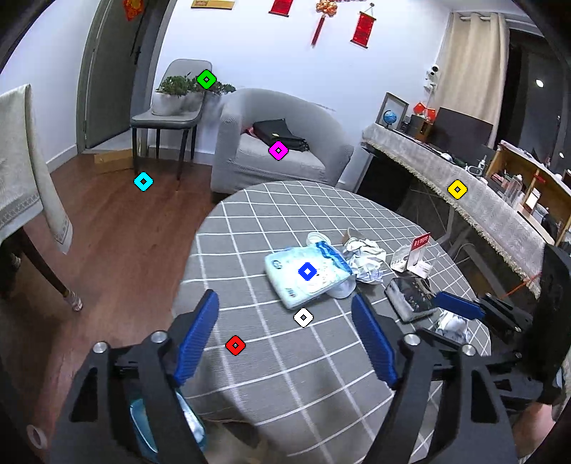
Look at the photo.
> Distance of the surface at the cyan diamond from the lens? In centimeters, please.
120.7
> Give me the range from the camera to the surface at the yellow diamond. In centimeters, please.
77.5
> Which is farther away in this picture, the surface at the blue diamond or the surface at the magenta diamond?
surface at the magenta diamond
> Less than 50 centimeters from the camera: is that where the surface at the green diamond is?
No.
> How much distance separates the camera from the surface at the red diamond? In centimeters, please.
15.0
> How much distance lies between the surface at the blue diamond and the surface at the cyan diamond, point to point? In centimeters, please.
143.7
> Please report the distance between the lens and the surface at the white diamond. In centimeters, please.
18.9
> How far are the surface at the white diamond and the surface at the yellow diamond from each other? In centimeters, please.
103.4
